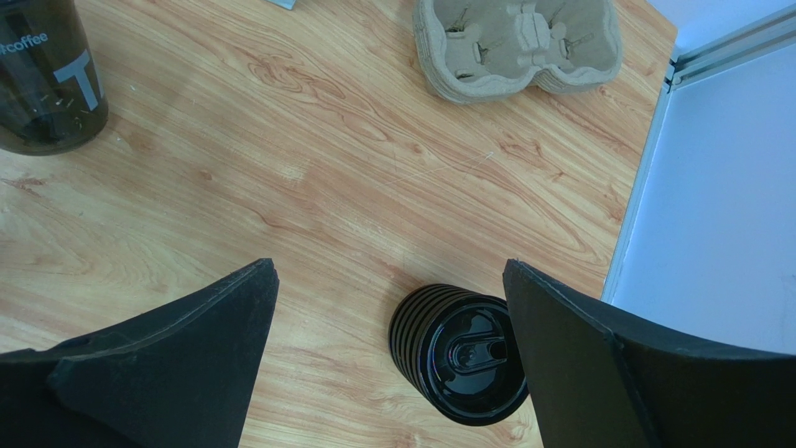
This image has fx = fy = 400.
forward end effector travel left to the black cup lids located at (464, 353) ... 0.031 m
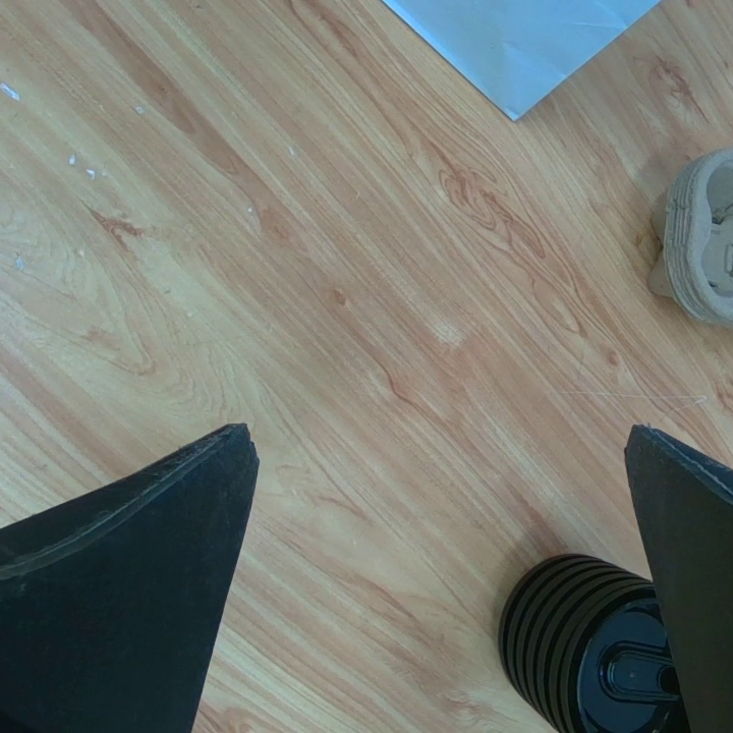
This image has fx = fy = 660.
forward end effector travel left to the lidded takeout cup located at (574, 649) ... 0.010 m
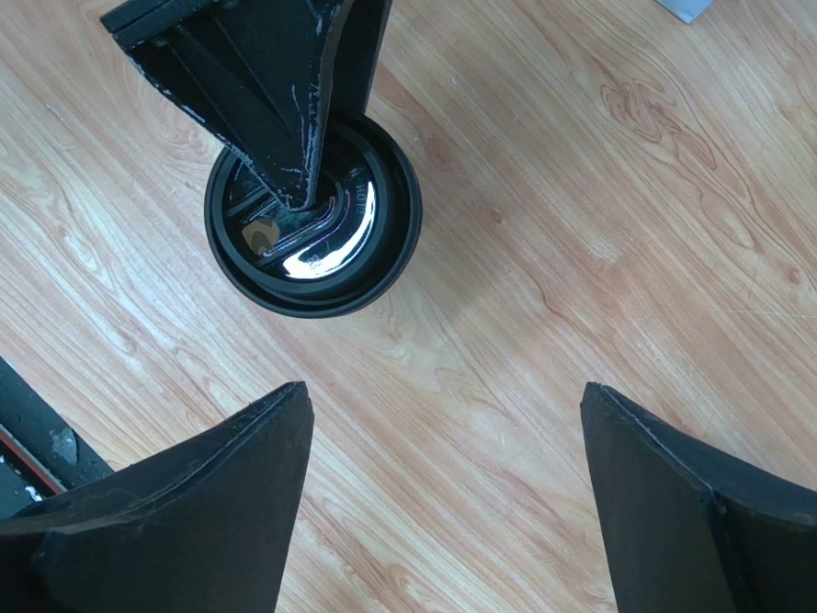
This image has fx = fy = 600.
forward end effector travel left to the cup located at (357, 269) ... 0.084 m
